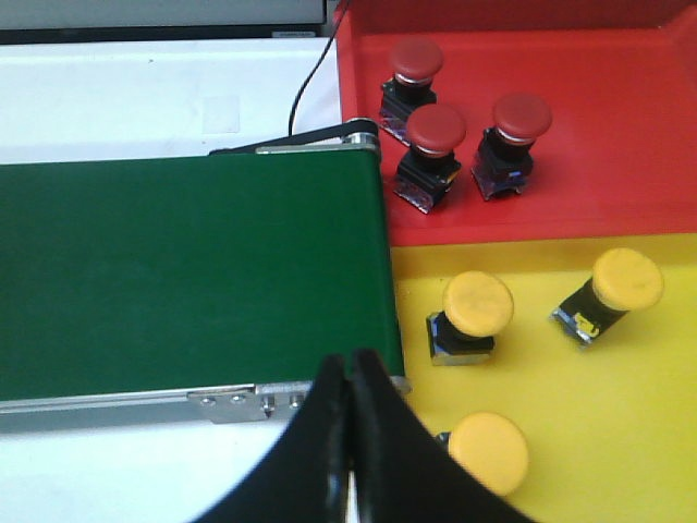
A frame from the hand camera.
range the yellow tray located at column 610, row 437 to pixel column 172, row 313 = 26.9 cm
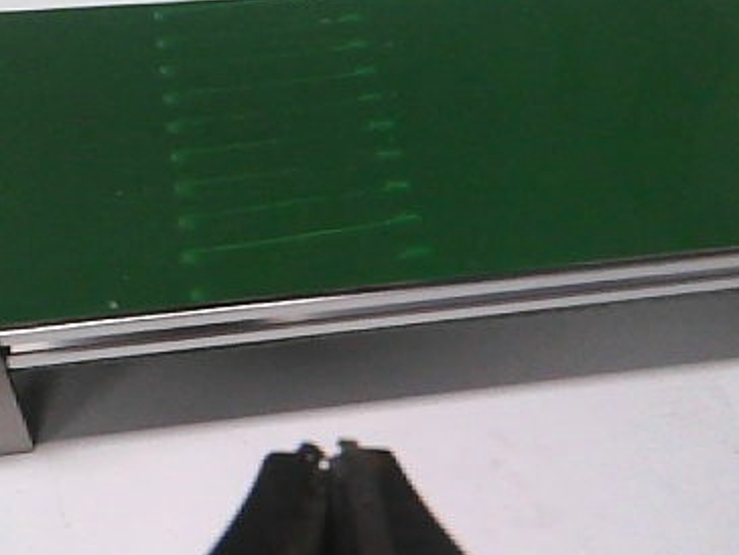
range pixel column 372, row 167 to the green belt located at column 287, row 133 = 3.4 cm
